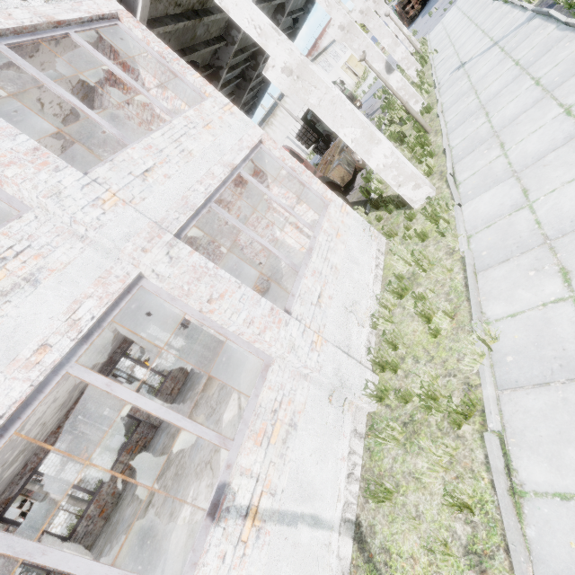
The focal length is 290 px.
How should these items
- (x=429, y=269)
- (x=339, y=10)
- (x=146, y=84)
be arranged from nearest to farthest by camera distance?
(x=429, y=269) → (x=146, y=84) → (x=339, y=10)

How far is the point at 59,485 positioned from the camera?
83.4ft

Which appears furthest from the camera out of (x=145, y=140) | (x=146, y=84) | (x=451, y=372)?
(x=146, y=84)

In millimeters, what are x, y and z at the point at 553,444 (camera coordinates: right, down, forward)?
(2503, 1473, 2701)

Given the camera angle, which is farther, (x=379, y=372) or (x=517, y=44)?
(x=517, y=44)

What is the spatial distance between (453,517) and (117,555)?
8.18 meters

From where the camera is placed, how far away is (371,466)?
4137 millimetres

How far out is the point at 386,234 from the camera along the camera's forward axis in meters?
7.45

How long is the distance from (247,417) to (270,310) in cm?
149

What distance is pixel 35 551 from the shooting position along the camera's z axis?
7.65 feet

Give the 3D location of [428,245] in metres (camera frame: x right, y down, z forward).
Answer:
(3.00, -0.89, 6.13)

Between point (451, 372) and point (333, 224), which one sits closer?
point (451, 372)

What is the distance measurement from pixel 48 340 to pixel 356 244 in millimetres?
5897

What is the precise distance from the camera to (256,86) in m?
23.1

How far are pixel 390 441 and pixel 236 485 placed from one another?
202 centimetres

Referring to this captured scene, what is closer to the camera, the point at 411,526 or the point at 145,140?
the point at 411,526

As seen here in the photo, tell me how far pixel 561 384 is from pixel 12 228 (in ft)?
19.6

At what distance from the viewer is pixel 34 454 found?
9.59 meters

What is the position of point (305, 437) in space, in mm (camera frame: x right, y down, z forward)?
(242, 2076, 3967)

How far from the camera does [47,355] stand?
2807 mm

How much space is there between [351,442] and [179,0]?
11.6m

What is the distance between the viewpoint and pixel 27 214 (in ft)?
10.6

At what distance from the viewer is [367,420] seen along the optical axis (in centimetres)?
468
